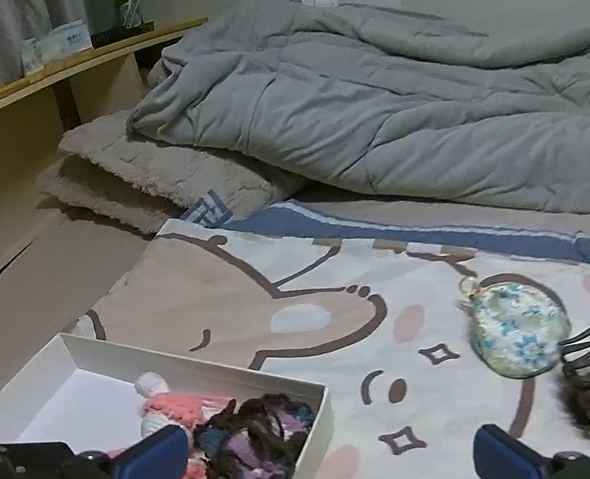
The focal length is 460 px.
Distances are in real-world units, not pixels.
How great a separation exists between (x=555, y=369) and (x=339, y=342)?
0.202m

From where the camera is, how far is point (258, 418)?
1.008 ft

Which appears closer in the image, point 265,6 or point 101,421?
point 101,421

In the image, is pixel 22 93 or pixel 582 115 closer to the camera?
pixel 582 115

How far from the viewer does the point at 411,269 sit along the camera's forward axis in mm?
487

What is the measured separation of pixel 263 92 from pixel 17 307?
19.88 inches

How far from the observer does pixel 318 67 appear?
0.812 metres

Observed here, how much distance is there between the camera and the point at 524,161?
60.6cm

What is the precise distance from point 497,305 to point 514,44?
69.7cm

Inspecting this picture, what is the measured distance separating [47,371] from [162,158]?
400mm

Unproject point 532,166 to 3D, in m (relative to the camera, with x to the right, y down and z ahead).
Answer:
(0.334, -0.115, 0.604)

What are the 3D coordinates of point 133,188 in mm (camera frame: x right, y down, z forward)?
(-280, -95, 776)

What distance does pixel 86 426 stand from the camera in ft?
1.282

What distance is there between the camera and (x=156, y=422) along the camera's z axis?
32.3 cm

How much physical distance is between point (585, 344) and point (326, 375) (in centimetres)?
22.6

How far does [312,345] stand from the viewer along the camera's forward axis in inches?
17.27

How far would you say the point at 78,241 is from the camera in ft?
2.529

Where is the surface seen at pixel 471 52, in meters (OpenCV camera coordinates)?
(0.341, -0.390, 0.840)

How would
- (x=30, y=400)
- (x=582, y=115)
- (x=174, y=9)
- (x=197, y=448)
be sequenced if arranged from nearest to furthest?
(x=197, y=448) < (x=30, y=400) < (x=582, y=115) < (x=174, y=9)

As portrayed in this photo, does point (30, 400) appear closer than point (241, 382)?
No

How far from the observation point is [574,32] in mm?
781

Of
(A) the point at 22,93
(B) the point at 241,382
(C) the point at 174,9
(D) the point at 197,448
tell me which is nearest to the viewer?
(D) the point at 197,448

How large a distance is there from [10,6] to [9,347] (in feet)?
3.074
